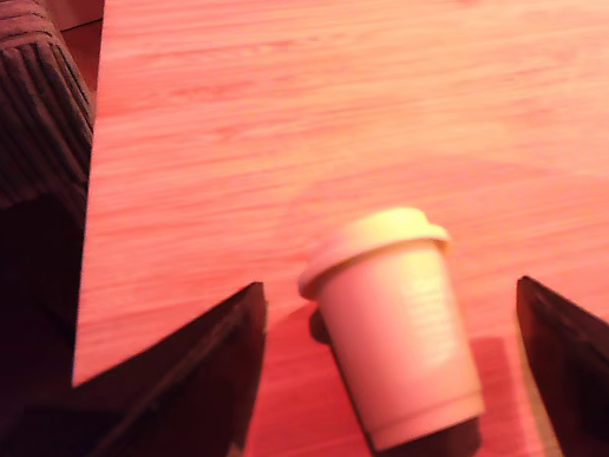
Input: How much does the pale cream coffee capsule at (393, 345) measure along its longest side in centimetres?
Output: 4.3 centimeters
Input: What depth would a depth sensor at the camera report for the light wooden table at (458, 67) in centimetres?
Output: 19.8 centimeters
Input: What depth would a depth sensor at the camera report for the dark ribbed cushion at (27, 115) in centimetres?
Output: 42.2 centimeters
Input: What is the true 3D distance from the dark ribbed cushion at (27, 115) to the pale cream coffee capsule at (393, 345) in centimetres?
Output: 42.6 centimeters
Input: Report the depth value at the pale cream coffee capsule at (393, 345). Give it in centimetres.
Output: 10.6 centimeters
